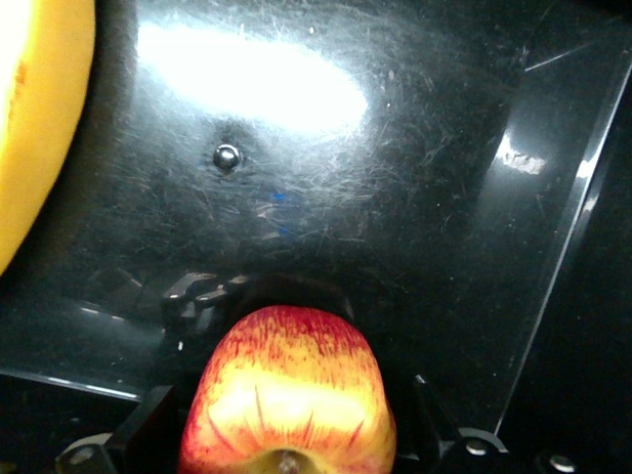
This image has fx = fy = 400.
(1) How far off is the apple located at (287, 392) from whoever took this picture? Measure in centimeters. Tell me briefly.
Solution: 10.5 cm from the camera.
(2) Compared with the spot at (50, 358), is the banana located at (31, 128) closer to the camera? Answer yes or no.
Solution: Yes.
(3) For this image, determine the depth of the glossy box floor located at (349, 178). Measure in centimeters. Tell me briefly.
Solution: Estimated at 15.9 cm.
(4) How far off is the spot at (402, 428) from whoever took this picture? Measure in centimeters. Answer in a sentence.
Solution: I'd estimate 17.4 cm.
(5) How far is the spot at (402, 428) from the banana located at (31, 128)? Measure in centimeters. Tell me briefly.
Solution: Roughly 18.0 cm in a straight line.
